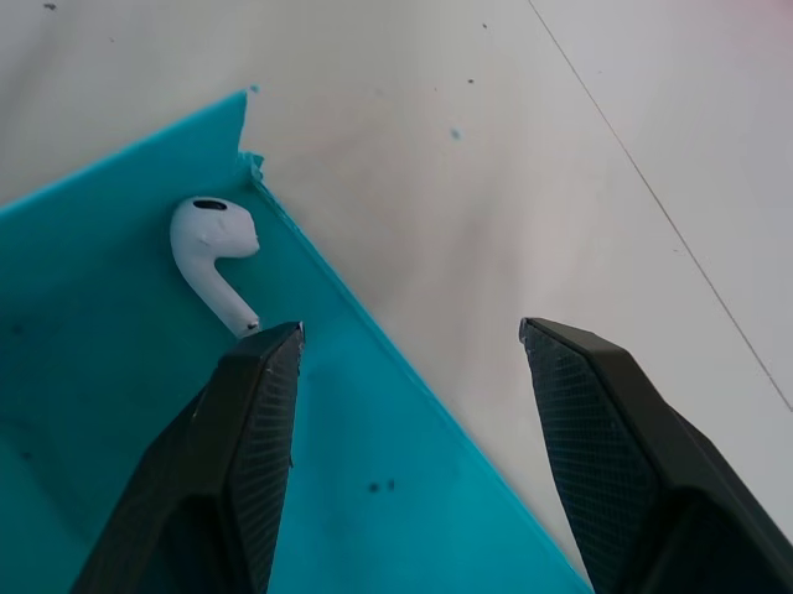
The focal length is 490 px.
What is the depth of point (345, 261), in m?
0.14
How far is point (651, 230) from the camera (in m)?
0.19
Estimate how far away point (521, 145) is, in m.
0.18
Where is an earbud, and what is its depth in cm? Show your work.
Pixel: (211, 228)
Endpoints: (214, 198), (214, 311)
Size in the image = 311 - 198 = 113 px
Physical size ≈ 2.7 cm
Depth = focal length × physical size / size in the image = 490 × 2.7 / 113 = 11.7 cm
